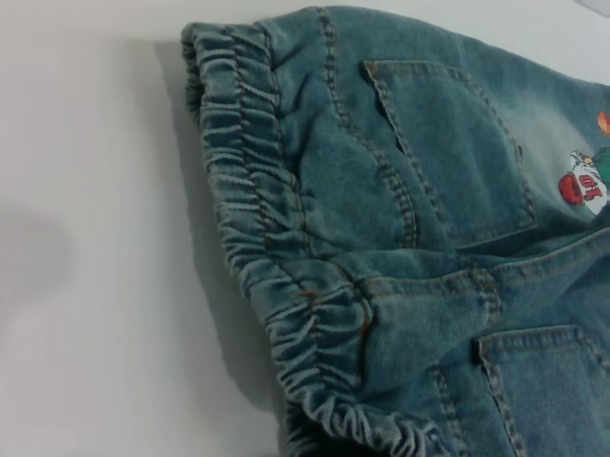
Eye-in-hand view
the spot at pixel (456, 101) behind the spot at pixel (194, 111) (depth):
4.4 inches
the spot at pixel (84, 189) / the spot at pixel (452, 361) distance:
6.7 inches
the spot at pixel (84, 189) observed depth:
8.3 inches
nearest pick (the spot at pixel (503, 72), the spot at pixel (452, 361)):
The spot at pixel (452, 361)
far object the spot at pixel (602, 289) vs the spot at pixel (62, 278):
The spot at pixel (602, 289)
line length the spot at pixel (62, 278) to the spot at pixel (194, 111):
3.7 inches
